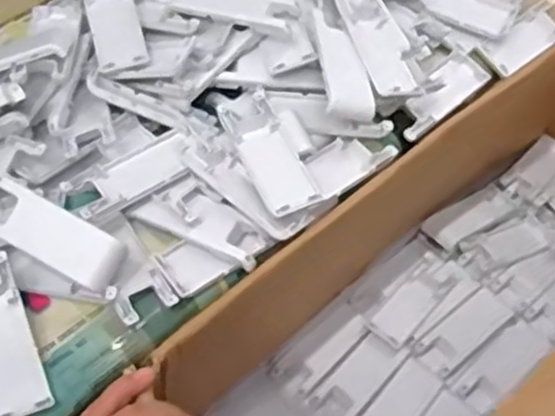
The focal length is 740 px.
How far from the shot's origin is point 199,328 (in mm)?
456

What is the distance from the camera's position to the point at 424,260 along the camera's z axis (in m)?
0.715

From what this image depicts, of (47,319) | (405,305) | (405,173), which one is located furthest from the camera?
(405,305)

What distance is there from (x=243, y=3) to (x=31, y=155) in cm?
20.9

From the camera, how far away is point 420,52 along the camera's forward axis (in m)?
0.611

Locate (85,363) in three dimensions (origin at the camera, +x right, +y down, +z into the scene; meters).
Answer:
(-0.126, 0.102, 0.469)

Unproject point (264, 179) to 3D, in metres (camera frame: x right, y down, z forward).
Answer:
(-0.010, -0.021, 0.533)

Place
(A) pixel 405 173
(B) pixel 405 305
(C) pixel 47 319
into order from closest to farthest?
(C) pixel 47 319 < (A) pixel 405 173 < (B) pixel 405 305

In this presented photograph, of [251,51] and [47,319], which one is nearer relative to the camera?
[47,319]

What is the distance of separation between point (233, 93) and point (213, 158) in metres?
0.085

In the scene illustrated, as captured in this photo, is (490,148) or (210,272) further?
(490,148)

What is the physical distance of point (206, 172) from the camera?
0.521 metres

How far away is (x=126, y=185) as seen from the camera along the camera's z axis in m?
0.525

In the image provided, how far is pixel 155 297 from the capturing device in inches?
19.68

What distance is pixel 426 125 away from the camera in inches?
23.94

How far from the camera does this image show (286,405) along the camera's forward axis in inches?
24.56

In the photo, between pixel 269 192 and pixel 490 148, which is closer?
pixel 269 192

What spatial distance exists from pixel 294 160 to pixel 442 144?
0.128 m

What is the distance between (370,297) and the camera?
0.692 metres

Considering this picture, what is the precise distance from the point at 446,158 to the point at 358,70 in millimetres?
123

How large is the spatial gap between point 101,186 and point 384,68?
233 millimetres

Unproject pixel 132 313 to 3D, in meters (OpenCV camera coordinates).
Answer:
(-0.097, 0.071, 0.484)

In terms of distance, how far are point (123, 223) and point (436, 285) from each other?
1.043ft
